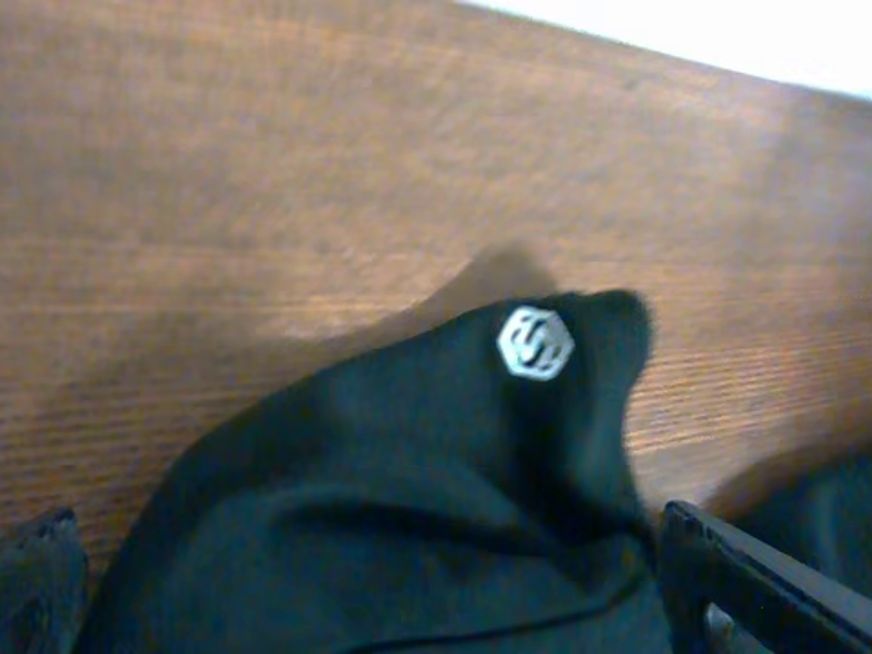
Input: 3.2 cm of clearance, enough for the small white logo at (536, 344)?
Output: Yes.
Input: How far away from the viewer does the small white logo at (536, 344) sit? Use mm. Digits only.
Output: 152
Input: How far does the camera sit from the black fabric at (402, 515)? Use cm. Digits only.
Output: 13.4
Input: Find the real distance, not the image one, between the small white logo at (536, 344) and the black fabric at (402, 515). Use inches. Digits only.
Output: 2.2
